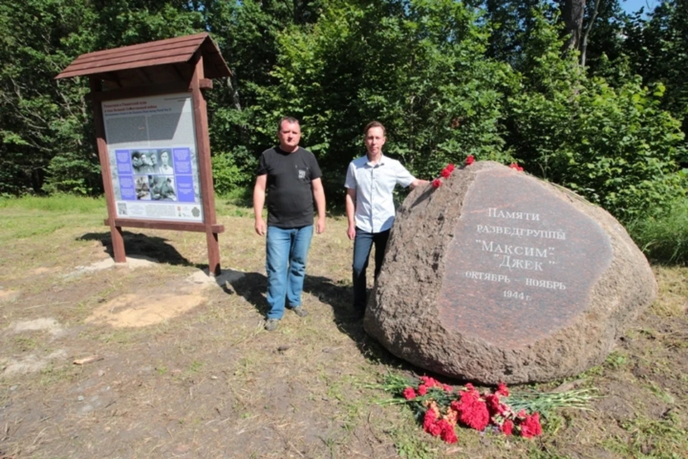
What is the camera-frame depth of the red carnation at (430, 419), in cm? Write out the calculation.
Edge pixels: (434, 410), (423, 429)
Real span across the line of sight ≈ 12.6 cm
Span in the image = √((434 - 423)² + (429 - 410)²) = 22 px
Focal length ≈ 410 px
Depth = focal length · real span / span in the image = 410 · 12.6 / 22 = 234.8 cm
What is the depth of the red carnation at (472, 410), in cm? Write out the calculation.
Edge pixels: (474, 389), (474, 429)
Real span across the line of sight ≈ 23.6 cm
Span in the image = 429 - 389 = 40 px
Depth = focal length · real span / span in the image = 410 · 23.6 / 40 = 241.9 cm
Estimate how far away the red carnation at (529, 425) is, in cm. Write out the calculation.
Edge pixels: (530, 414), (530, 438)
Real span across the line of sight ≈ 14.0 cm
Span in the image = 438 - 414 = 24 px
Depth = focal length · real span / span in the image = 410 · 14.0 / 24 = 239.2 cm
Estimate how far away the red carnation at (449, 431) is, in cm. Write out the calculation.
Edge pixels: (443, 419), (450, 444)
Real span across the line of sight ≈ 14.8 cm
Span in the image = √((450 - 443)² + (444 - 419)²) = 26 px
Depth = focal length · real span / span in the image = 410 · 14.8 / 26 = 233.4 cm
